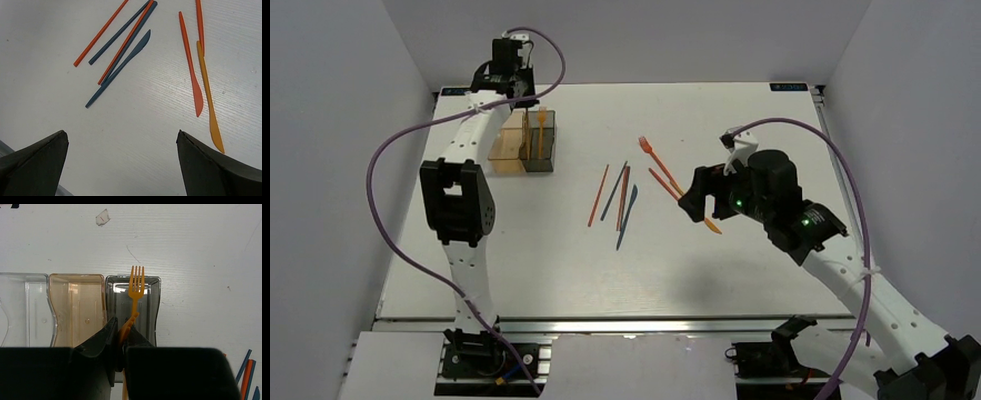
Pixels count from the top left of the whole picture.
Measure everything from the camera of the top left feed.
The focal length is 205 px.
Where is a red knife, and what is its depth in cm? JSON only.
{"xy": [190, 64], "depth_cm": 34.6}
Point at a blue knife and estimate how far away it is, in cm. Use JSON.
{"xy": [120, 66], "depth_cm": 38.2}
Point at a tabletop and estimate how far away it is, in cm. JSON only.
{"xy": [36, 74], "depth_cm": 44.5}
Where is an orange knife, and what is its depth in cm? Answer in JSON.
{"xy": [208, 92], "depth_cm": 33.0}
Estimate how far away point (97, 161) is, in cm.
37.6
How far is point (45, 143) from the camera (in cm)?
11.3
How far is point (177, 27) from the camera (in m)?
0.362
